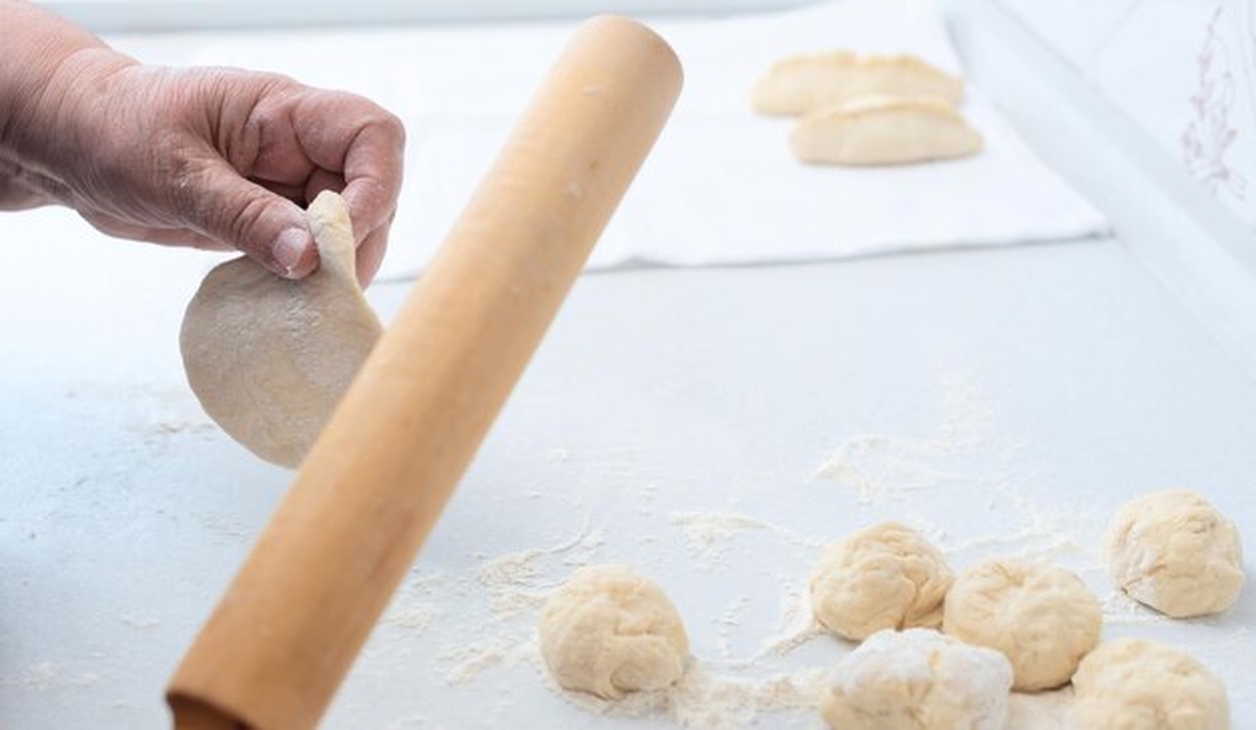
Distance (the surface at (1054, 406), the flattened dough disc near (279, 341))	12.4 in
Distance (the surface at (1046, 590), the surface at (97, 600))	12.5 in
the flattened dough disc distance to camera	30.3 in
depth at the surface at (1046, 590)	30.6 in
